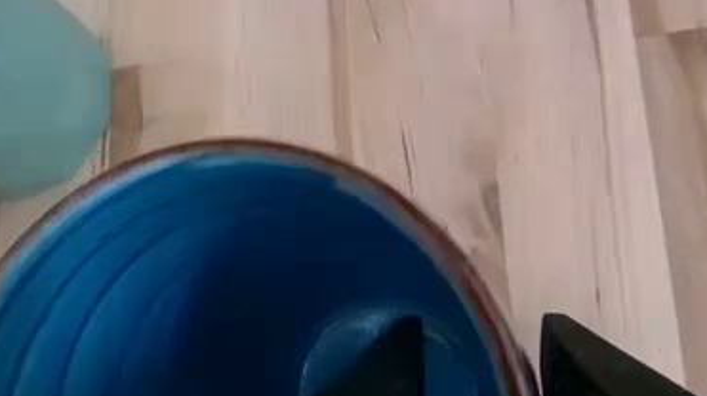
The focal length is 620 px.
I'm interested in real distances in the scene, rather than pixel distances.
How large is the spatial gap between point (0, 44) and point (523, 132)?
0.15 m

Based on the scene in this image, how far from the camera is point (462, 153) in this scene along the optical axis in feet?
0.62

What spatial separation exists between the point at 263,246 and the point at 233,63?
113 mm

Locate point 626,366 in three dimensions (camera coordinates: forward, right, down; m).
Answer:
(0.078, 0.037, 0.023)

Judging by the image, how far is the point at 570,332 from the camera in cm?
9.2

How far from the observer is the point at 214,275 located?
12.4 centimetres

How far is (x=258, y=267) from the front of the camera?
12.8 cm

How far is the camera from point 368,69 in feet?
0.67

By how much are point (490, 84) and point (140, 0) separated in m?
0.13

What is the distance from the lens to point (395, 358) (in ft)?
0.27

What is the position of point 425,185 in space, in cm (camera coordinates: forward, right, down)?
(18.9, 2.3, -0.4)

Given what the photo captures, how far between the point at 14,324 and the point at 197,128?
12.7 cm

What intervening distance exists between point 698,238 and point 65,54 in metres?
0.20

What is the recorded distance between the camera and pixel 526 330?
170mm

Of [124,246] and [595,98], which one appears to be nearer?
[124,246]

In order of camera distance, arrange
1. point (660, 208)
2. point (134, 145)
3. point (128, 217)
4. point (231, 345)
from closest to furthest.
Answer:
point (128, 217)
point (231, 345)
point (660, 208)
point (134, 145)

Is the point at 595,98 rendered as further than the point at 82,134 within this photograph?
No

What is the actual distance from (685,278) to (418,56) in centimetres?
10.5

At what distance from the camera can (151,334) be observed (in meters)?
0.12

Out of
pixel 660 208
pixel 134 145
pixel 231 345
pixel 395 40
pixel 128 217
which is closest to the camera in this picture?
pixel 128 217

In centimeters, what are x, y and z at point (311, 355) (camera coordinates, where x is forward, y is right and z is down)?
(15.0, -1.0, 3.8)

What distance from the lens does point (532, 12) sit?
19.1 centimetres
